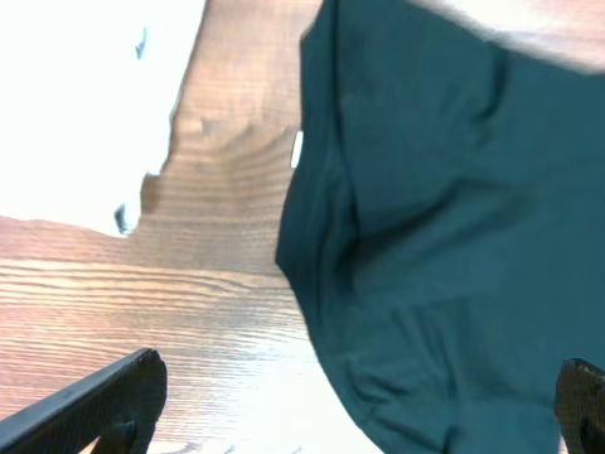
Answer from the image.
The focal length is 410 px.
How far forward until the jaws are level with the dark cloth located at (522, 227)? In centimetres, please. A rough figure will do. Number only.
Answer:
25
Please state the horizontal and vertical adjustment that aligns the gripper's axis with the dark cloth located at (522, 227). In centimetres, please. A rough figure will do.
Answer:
right by 14 / down by 8
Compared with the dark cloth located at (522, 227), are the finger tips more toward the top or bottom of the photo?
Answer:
bottom
